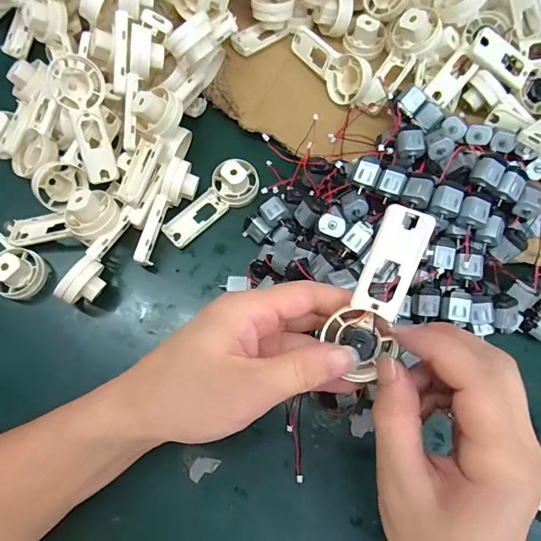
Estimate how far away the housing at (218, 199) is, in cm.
33.8
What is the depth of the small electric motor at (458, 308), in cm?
28.3
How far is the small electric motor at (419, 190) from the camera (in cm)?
28.8
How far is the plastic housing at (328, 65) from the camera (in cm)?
36.4
